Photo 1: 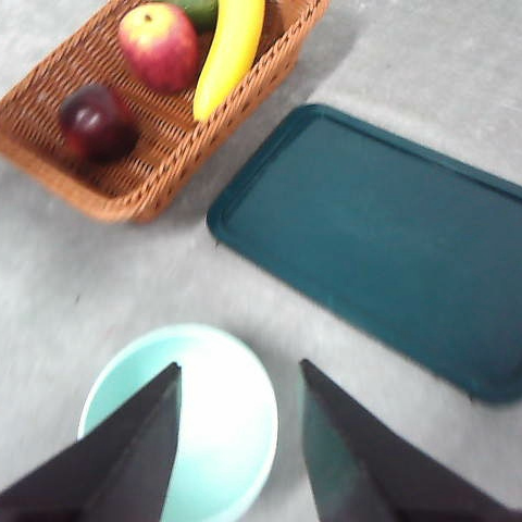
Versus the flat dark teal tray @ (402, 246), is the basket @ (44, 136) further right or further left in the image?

left

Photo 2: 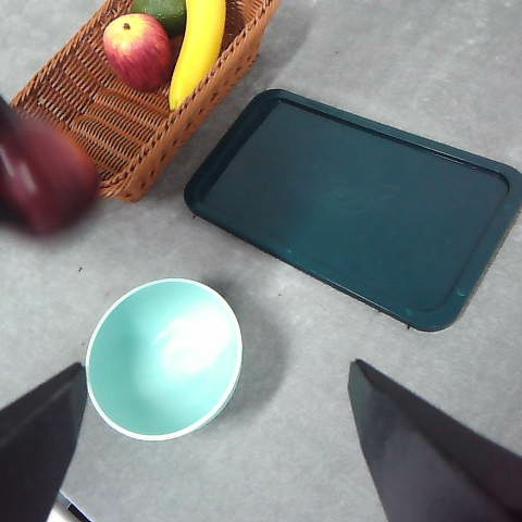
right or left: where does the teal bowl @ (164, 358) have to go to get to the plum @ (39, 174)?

left

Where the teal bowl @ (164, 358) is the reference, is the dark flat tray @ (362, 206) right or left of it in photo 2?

right

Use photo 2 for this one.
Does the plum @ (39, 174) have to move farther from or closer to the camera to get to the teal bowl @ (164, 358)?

farther

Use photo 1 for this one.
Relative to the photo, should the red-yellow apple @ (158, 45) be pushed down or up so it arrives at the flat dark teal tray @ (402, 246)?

down

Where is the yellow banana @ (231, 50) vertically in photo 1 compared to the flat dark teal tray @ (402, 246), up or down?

up

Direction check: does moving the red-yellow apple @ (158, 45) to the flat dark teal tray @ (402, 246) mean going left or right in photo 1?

right

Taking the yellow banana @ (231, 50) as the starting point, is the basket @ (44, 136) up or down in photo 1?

down

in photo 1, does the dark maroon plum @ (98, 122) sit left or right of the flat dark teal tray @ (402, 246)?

left

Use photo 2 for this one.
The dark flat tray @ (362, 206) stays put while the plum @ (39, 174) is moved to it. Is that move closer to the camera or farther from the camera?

farther

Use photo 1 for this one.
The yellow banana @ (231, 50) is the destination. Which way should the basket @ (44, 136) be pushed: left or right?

right

